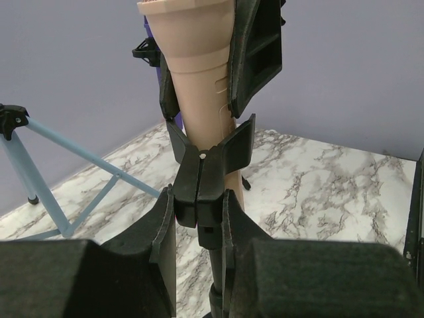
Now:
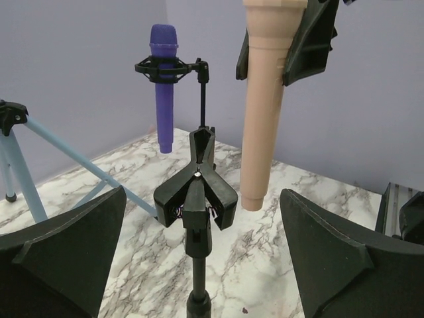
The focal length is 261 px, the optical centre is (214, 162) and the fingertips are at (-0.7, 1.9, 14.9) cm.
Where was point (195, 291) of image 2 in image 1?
[216, 284]
